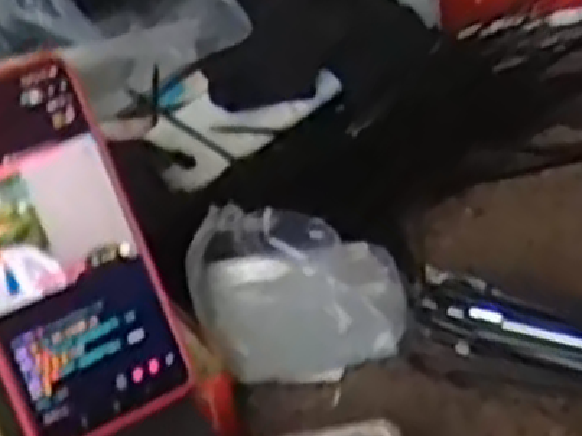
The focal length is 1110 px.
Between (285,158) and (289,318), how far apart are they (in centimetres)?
17.5

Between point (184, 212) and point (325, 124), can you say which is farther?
point (325, 124)

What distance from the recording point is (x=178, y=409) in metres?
0.511

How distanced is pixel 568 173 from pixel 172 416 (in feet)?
1.100

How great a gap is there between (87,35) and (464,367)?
0.325m

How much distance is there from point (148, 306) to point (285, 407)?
0.363ft

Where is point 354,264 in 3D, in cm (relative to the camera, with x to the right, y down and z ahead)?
(3.6, 2.6, 62.5)

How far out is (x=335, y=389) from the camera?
589mm

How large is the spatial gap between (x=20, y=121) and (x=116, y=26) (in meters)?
0.290

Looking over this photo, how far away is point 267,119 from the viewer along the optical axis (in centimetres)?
71.1

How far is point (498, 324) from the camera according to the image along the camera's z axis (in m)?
0.581

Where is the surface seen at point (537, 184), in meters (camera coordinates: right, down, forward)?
(0.154, -0.021, 0.688)

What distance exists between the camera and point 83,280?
0.496m

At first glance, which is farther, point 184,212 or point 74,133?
point 184,212

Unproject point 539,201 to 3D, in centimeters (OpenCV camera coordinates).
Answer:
(15.2, -1.0, 67.4)

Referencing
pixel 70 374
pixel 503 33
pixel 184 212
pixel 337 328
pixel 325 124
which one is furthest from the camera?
pixel 503 33

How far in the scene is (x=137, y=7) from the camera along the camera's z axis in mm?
752

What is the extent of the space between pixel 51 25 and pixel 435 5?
0.324m

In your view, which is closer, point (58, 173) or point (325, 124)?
point (58, 173)

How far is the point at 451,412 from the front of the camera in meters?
0.571

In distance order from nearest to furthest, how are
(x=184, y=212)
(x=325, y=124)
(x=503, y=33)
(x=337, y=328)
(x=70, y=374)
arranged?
(x=70, y=374), (x=337, y=328), (x=184, y=212), (x=325, y=124), (x=503, y=33)

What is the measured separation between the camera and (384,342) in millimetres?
588

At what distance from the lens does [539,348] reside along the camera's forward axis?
0.575 meters
